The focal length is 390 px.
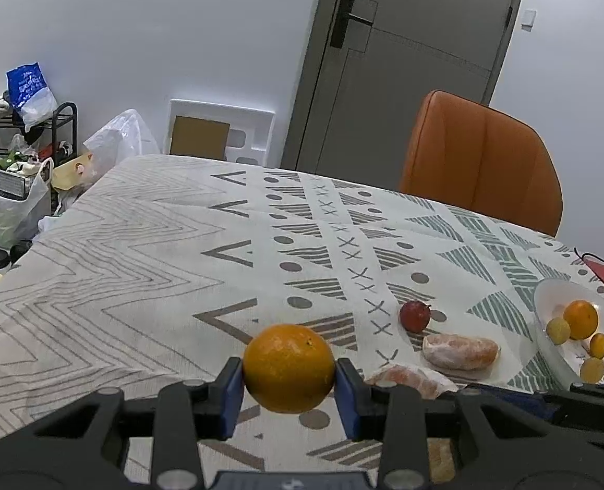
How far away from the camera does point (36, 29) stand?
4.153ft

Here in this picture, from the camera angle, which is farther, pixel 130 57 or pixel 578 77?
pixel 130 57

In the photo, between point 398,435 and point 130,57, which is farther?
point 130,57

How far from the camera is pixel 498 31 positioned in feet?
4.723

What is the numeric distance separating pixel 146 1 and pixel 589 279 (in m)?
1.739

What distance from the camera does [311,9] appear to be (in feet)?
4.581

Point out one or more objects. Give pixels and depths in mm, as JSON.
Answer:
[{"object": "bright orange fruit", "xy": [289, 367], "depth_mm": 128}, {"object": "counter", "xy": [148, 249], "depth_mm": 304}]

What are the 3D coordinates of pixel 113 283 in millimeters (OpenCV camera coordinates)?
(-136, 26, 256)

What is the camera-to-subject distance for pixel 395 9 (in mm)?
1400

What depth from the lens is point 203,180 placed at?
17.35 inches

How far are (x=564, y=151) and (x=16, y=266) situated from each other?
151.2 cm

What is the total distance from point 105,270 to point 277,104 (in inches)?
58.14

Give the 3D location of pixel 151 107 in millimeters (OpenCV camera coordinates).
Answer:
(-660, -618, 1553)

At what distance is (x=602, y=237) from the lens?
93.5cm

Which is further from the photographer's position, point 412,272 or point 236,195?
point 236,195

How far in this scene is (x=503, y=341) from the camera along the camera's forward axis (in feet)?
0.993

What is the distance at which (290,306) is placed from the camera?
10.88 inches

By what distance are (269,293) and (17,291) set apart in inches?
7.52
